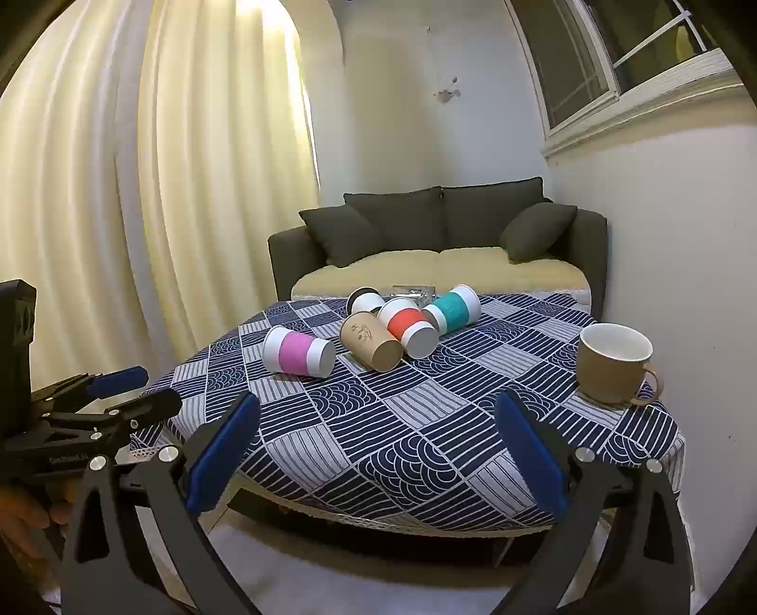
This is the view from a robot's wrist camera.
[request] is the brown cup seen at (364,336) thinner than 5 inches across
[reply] yes
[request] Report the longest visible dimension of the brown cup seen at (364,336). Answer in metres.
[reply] 0.103
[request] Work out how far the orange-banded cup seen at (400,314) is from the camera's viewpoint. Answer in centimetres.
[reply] 44.2
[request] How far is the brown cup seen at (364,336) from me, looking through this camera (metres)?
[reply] 0.408
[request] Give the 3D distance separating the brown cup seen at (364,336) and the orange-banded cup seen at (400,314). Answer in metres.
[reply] 0.071
